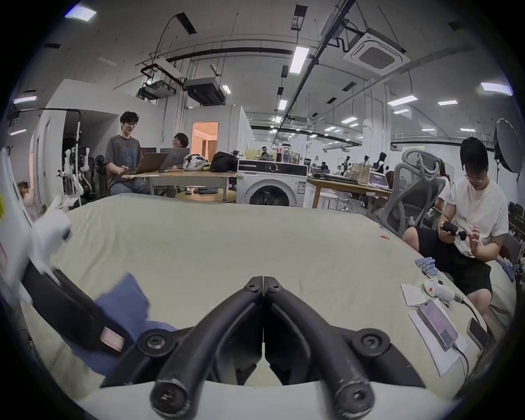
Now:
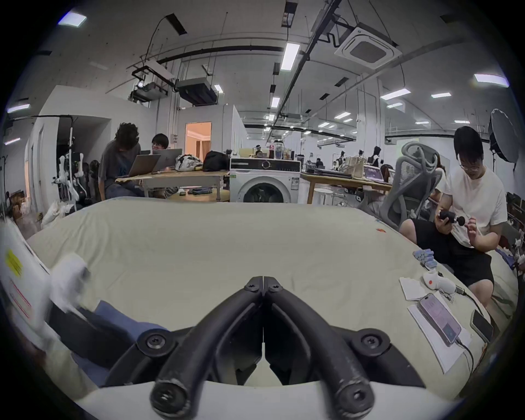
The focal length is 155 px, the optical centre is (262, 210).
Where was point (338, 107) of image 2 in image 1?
[345, 112]
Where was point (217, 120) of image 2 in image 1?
[224, 121]
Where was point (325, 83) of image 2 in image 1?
[333, 87]
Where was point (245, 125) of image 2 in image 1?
[252, 127]
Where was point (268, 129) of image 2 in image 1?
[274, 131]
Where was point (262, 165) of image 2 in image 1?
[270, 168]
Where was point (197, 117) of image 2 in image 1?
[204, 117]
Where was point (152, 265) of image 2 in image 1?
[161, 265]
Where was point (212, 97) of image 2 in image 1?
[220, 97]
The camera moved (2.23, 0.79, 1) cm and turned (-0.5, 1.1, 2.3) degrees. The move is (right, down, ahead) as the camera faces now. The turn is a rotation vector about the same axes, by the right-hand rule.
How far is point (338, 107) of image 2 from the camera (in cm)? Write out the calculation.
Same point in image 1: (345, 112)
Lens distortion: too large to triangulate
Depth by eye ≈ 611.9 cm
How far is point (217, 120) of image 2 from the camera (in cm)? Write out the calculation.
Same point in image 1: (224, 121)
Lens distortion: too large to triangulate
Depth by eye ≈ 522.0 cm
